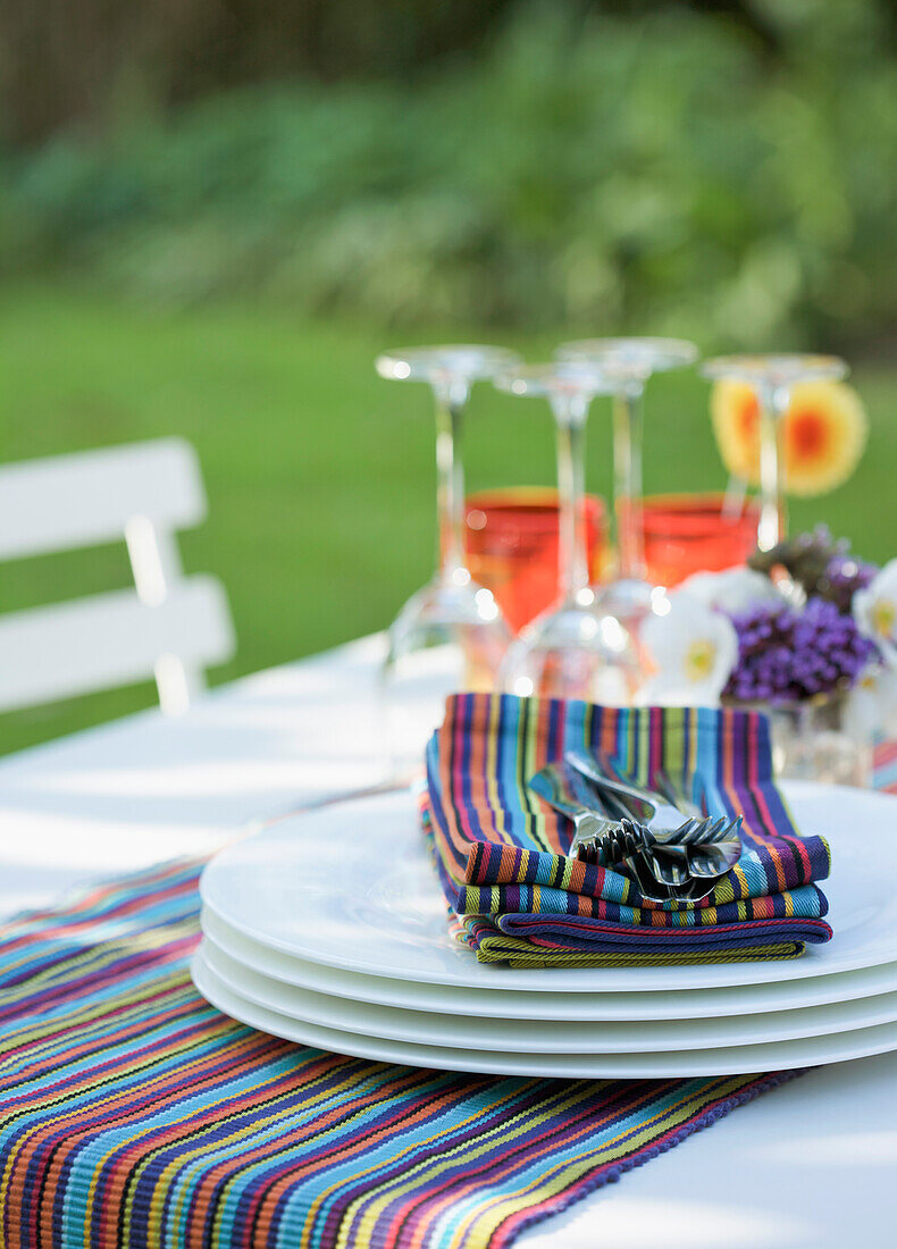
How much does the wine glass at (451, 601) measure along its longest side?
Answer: Maybe 7.9 inches.
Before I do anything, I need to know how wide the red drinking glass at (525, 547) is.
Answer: 3.1 inches wide.
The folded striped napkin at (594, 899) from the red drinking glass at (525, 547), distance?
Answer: It's about 18.7 inches.
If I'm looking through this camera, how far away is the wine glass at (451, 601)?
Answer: That's 46.5 inches.
